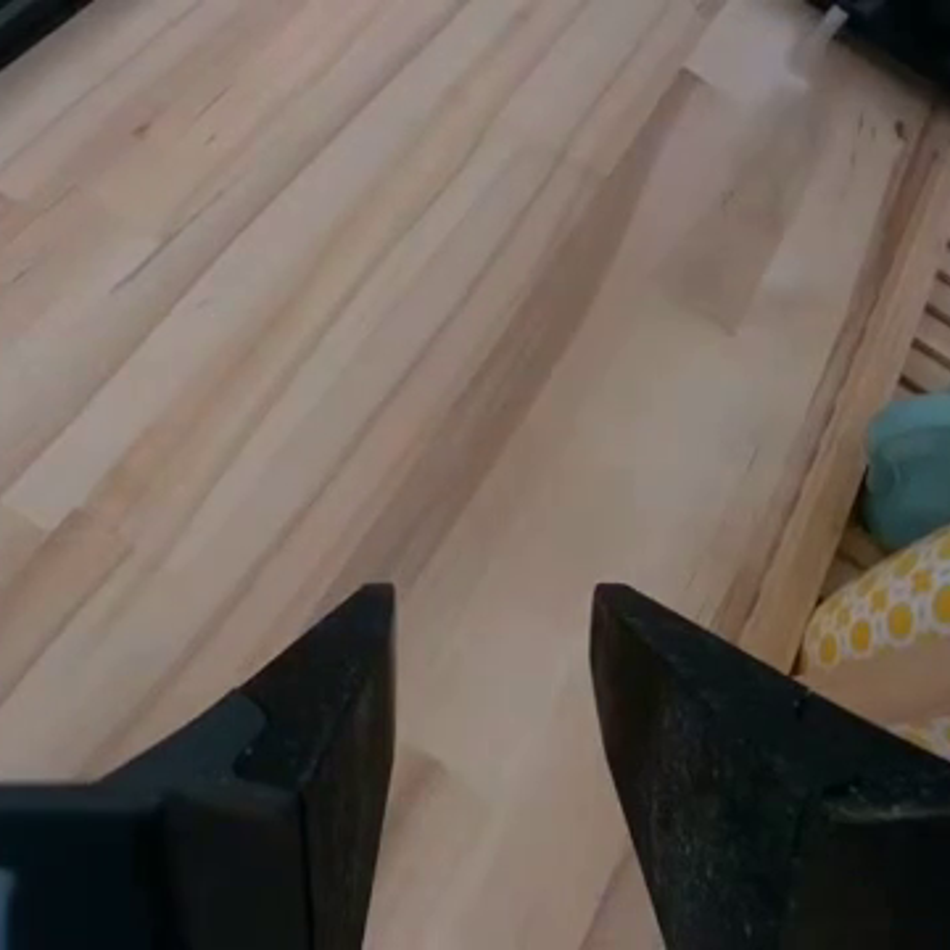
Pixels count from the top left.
1. Lateral shift needed to align the end effector with the handle, in centimeters?
Close to 16.6 cm right.
2. What's the along-axis gap between the gripper tips and the handle, in centimeters?
20.0 cm forward.
